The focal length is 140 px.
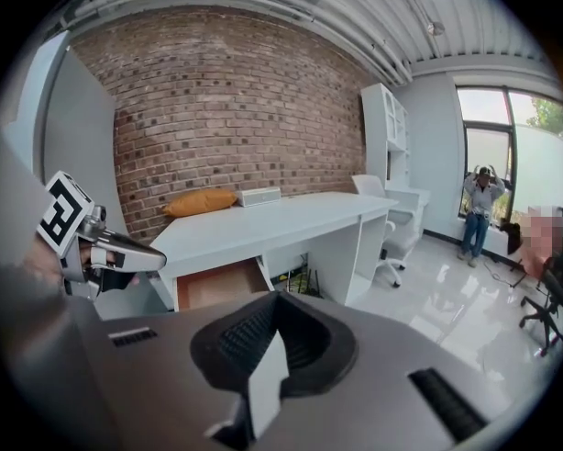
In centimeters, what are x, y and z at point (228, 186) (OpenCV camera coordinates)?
(-33.4, -24.9, 82.5)

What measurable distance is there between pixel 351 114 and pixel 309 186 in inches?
38.92

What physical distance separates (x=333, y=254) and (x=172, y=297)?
2.834ft

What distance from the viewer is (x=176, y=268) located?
31.5cm

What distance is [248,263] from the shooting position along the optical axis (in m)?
0.564

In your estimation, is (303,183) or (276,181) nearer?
(276,181)

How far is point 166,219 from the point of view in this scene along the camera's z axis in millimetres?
689

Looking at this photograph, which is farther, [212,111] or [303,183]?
[303,183]

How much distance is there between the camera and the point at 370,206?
61.1 centimetres

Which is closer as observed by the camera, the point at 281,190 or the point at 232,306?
the point at 232,306

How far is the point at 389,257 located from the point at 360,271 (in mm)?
445

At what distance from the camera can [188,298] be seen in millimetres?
411

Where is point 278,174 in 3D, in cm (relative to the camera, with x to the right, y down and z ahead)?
(-2.3, -37.1, 96.2)

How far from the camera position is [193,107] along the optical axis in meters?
0.581

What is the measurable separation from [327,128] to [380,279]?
4.738 feet

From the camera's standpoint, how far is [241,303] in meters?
0.087

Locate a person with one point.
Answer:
(480,211)

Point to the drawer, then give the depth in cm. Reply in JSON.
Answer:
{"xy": [223, 286], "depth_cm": 47.7}

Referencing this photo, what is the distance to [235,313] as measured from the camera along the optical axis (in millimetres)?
72
